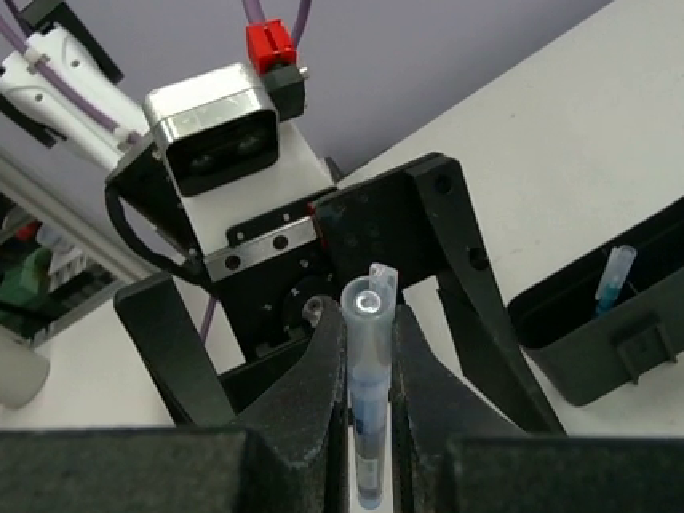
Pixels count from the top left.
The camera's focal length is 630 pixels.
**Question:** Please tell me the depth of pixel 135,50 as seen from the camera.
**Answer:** Around 70.3 cm.

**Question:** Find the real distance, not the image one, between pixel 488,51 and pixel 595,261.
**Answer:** About 44.2 cm.

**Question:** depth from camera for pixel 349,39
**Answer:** About 74.5 cm.

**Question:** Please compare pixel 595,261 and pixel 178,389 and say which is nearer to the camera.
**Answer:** It's pixel 178,389.

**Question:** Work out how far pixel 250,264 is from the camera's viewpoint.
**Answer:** Roughly 25.3 cm.

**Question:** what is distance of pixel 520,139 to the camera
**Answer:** I'd estimate 68.8 cm.

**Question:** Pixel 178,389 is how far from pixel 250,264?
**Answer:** Estimated: 5.6 cm.

